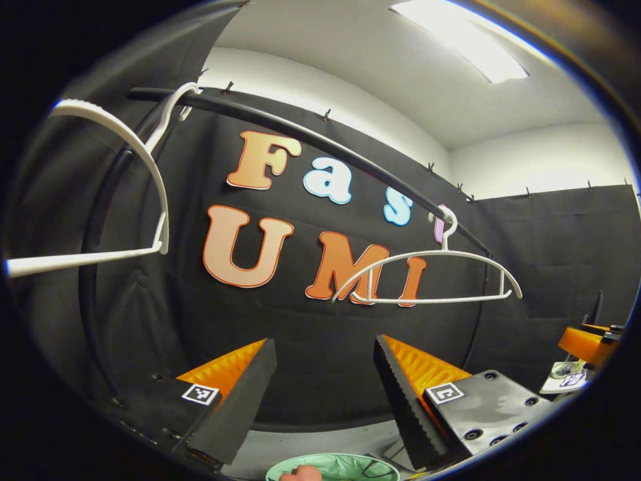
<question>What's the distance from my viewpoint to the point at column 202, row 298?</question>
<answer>The camera is 68.6 cm from the point at column 202, row 298.</answer>
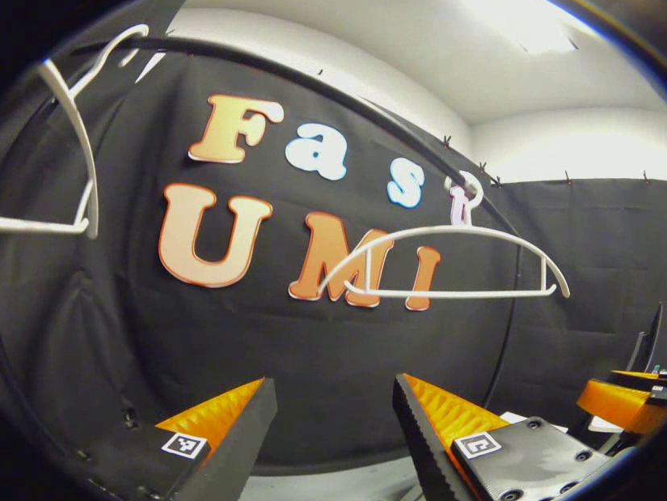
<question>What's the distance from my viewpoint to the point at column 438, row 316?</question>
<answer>The camera is 97.8 cm from the point at column 438, row 316.</answer>
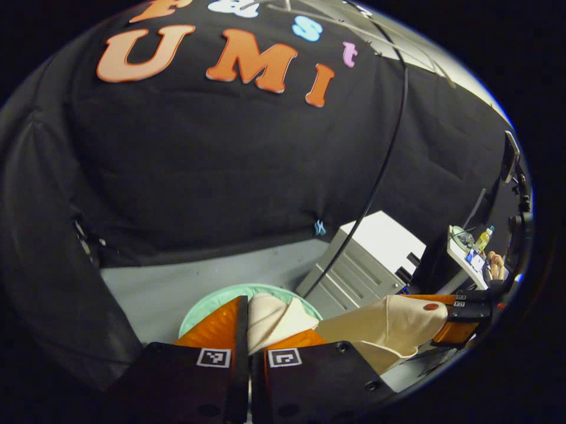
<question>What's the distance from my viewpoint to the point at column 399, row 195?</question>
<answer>The camera is 105.3 cm from the point at column 399, row 195.</answer>
